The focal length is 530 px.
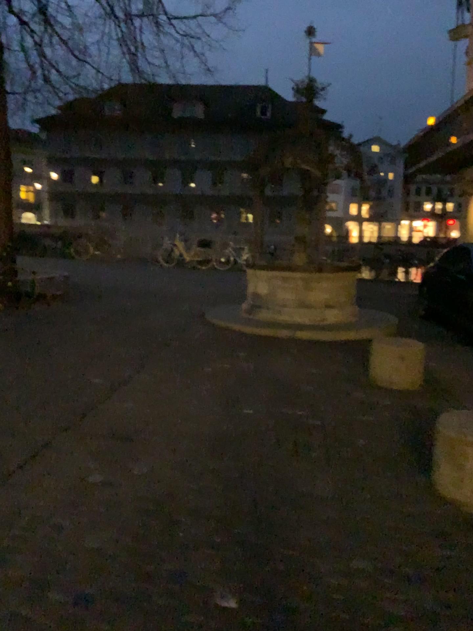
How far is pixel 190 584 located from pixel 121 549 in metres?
0.36

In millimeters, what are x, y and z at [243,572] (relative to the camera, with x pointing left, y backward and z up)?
(-33, -2082, -1038)

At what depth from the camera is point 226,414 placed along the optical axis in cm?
396

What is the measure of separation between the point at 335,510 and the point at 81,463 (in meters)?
1.42

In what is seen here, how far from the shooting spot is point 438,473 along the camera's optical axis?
9.05 ft

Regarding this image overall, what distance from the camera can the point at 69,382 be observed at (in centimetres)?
449

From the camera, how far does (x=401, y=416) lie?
4078mm

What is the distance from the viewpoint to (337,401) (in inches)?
172

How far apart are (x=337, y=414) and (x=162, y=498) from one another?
1844 millimetres

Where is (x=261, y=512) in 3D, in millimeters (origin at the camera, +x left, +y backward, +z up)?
(-124, -2549, -986)

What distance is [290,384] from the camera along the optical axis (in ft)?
15.8

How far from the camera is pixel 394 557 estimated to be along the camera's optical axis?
2.23m

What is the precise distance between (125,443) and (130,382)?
4.43 ft

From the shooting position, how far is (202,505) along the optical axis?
2586 mm

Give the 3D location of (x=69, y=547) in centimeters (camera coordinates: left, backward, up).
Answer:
(69, -219, -99)

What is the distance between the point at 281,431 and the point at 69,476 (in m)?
1.47

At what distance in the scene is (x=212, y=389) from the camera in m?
4.54
